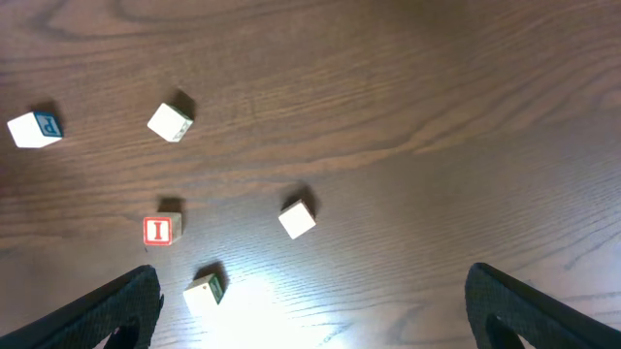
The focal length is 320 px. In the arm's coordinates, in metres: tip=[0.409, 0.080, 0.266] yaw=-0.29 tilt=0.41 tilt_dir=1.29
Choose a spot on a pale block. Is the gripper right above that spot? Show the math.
Pale block: pixel (296, 218)
Spot straight below the gripper: (309, 198)
Offset right in the image ≈ -0.014 m
Offset up in the image ≈ -0.019 m
Image right, in the arm's axes = (cos(yaw), sin(yaw)) = (cos(-0.29), sin(-0.29)) = (0.958, -0.286)
Image up, in the arm's axes = (-sin(yaw), cos(yaw)) = (0.286, 0.958)
Move = offset right × image right + offset up × image up = -0.014 × (0.958, -0.286) + (-0.019) × (0.286, 0.958) = (-0.019, -0.014) m
New position = tip + move = (0.409, 0.080) + (-0.019, -0.014) = (0.390, 0.066) m
Distance to move = √((-0.019)² + (-0.014)²) = 0.024 m
Lined up (within 0.02 m)? 0.024 ≥ 0.02, so no
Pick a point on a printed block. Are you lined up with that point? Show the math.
Printed block: pixel (162, 228)
Spot straight below the gripper: (309, 198)
Offset right in the image ≈ -0.159 m
Offset up in the image ≈ -0.031 m
Image right, in the arm's axes = (cos(yaw), sin(yaw)) = (cos(-0.29), sin(-0.29)) = (0.958, -0.286)
Image up, in the arm's axes = (-sin(yaw), cos(yaw)) = (0.286, 0.958)
Move = offset right × image right + offset up × image up = -0.159 × (0.958, -0.286) + (-0.031) × (0.286, 0.958) = (-0.161, 0.016) m
New position = tip + move = (0.409, 0.080) + (-0.161, 0.016) = (0.248, 0.096) m
Distance to move = √((-0.161)² + 0.016²) = 0.162 m
Lined up (within 0.02 m)? 0.162 ≥ 0.02, so no
